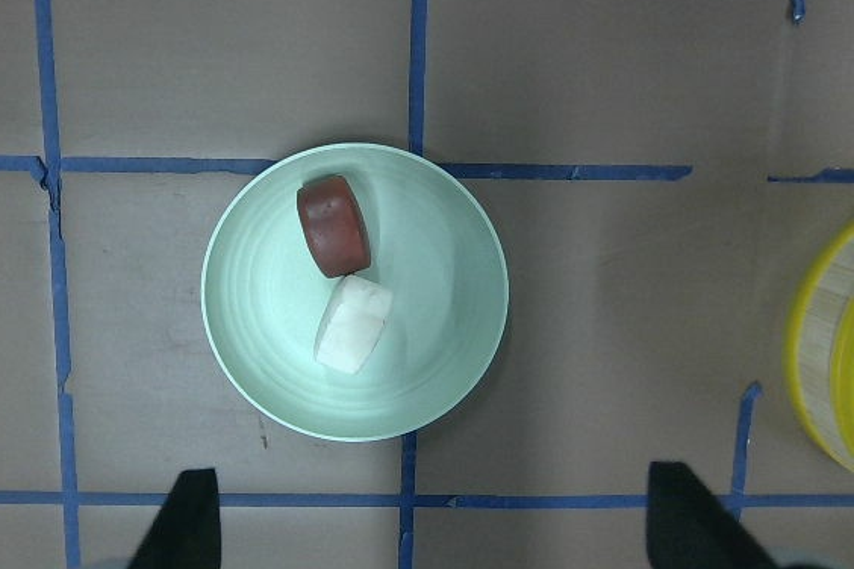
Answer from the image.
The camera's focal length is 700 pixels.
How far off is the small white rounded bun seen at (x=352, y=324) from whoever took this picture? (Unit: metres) Around 0.433 m.
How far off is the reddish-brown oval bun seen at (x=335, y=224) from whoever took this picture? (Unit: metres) Around 0.432 m.
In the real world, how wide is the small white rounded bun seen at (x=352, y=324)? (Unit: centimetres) About 3.7 cm across.
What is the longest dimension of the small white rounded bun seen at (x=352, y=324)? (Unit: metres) It's 0.060 m long.
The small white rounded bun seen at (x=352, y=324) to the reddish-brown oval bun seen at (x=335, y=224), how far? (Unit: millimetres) The distance is about 62 mm.
